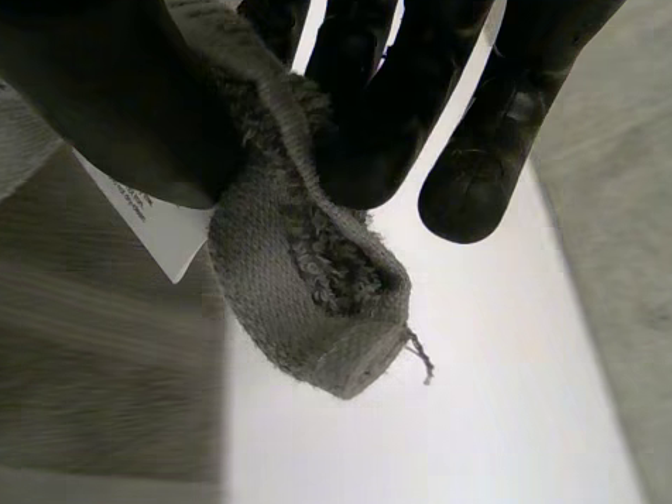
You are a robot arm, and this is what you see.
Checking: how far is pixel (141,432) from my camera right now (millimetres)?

Pixel (141,432) sits about 252 millimetres away.

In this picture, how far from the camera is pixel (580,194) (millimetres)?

Looks like 672 millimetres.

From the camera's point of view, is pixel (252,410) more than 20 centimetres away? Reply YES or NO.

YES

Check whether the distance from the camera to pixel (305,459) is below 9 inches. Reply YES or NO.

NO

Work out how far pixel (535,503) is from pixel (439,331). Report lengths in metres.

roughly 0.160 metres

